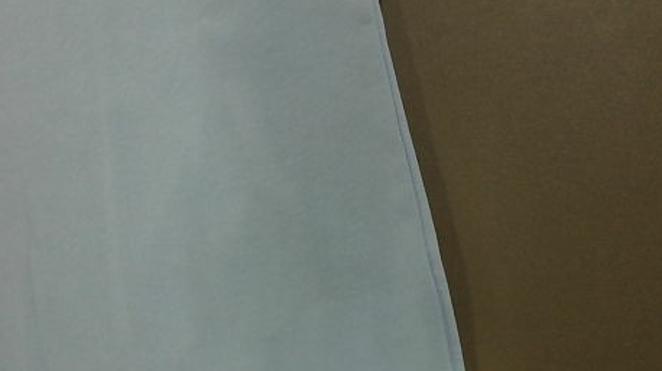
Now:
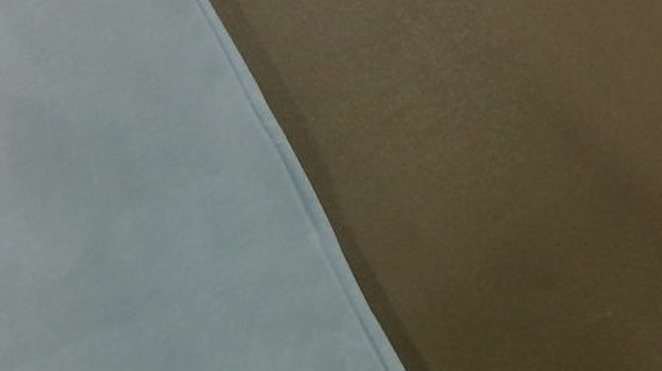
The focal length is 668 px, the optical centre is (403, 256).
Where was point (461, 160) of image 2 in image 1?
[576, 349]
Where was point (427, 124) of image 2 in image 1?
[557, 310]
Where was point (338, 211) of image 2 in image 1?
[472, 357]
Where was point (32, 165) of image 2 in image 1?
[260, 244]
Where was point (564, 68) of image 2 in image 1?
out of view
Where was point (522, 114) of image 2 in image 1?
[635, 328]
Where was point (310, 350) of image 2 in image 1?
out of view
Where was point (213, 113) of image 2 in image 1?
[397, 245]
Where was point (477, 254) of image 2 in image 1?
out of view
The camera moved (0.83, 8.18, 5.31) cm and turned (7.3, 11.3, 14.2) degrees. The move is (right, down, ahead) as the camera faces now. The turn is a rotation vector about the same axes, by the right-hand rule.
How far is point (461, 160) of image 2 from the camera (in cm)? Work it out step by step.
Same point in image 1: (576, 349)
Lens distortion: small
Without the rotation = (576, 349) rotated by (-7.3, -11.3, -14.2) degrees = (472, 403)
Disparity in y = 403 - 160 = 243 px
Pixels from centre = 403 - 256 = 147 px
Depth = (focal length · move down - pixels from centre · move ahead) / disparity = (668 · 8.18 - 147 · 5.31) / 243 = (5464.24 - 780.57) / 243 = 4683.67 / 243 = 19.3 cm
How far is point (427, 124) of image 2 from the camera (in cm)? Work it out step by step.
Same point in image 1: (557, 310)
Lens distortion: small
Without the rotation = (557, 310) rotated by (-7.3, -11.3, -14.2) degrees = (444, 371)
Disparity in y = 371 - 124 = 247 px
Pixels from centre = 371 - 256 = 115 px
Depth = (focal length · move down - pixels from centre · move ahead) / disparity = (668 · 8.18 - 115 · 5.31) / 247 = (5464.24 - 610.65) / 247 = 4853.59 / 247 = 19.7 cm
